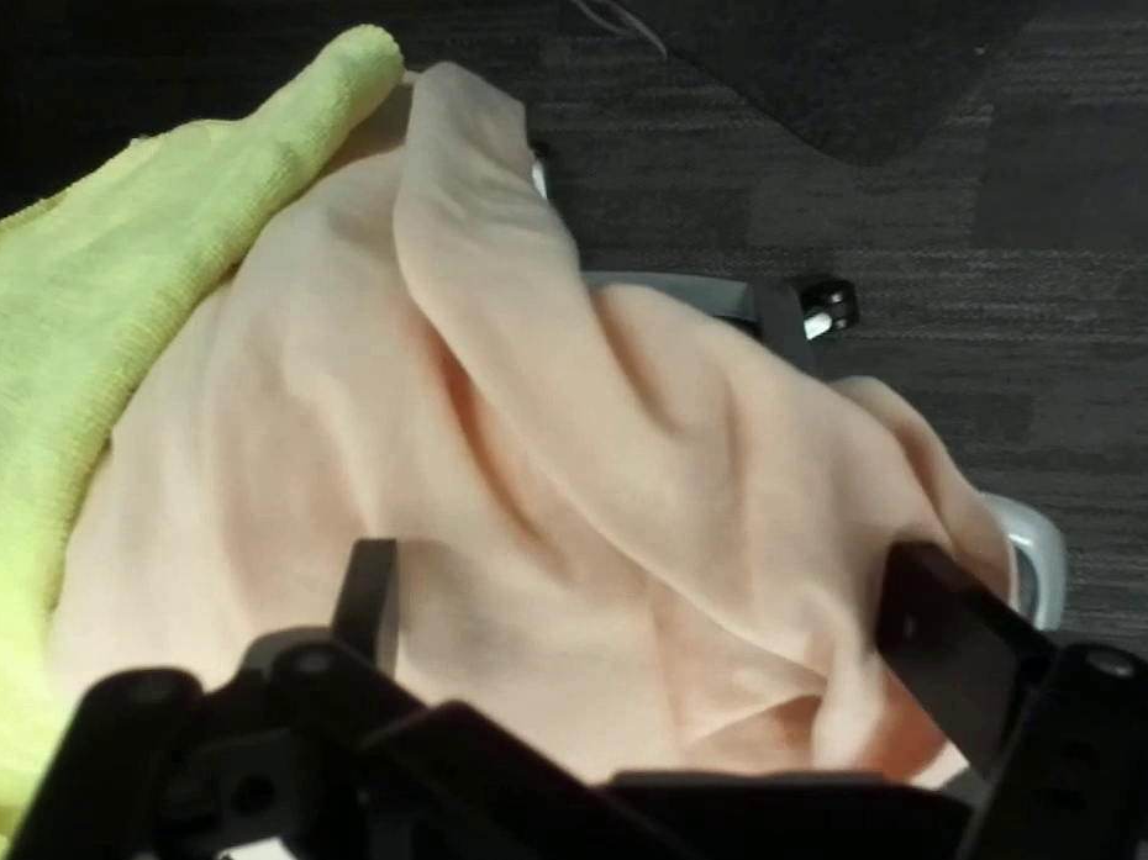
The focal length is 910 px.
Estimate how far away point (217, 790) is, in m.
0.11
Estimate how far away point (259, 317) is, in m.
0.19
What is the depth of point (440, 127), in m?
0.21
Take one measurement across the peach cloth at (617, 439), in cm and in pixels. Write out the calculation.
Actual span ≈ 16.7 cm
Endpoints: (159, 361), (980, 501)
Apparent span = √((980 − 159)² + (501 − 361)²) = 833 px
